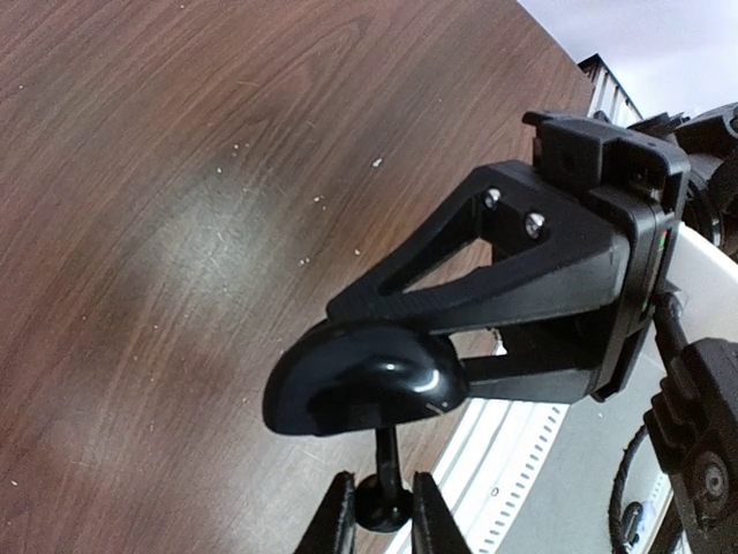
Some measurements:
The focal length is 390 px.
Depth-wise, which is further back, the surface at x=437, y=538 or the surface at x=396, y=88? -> the surface at x=396, y=88
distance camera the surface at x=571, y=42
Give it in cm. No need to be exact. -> 47 cm
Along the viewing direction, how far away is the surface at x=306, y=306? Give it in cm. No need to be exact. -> 27 cm
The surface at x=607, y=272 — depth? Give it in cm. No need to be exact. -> 9 cm
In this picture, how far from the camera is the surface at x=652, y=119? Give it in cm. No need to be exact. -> 31 cm
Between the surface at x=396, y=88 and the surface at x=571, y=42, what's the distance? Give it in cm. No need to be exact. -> 38 cm
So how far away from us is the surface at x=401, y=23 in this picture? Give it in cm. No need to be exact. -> 33 cm
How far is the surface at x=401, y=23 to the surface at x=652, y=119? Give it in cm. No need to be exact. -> 28 cm
